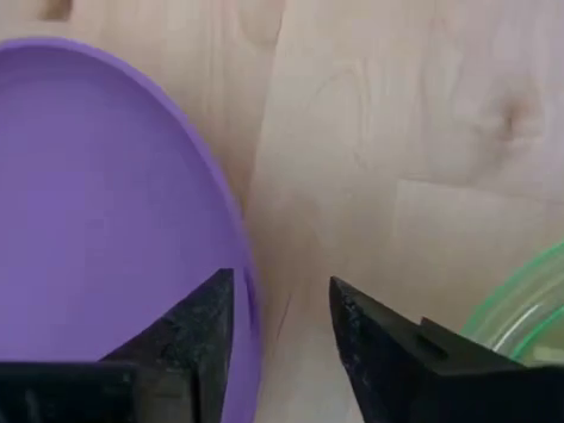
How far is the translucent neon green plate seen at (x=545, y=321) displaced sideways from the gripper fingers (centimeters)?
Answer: right: 7.2
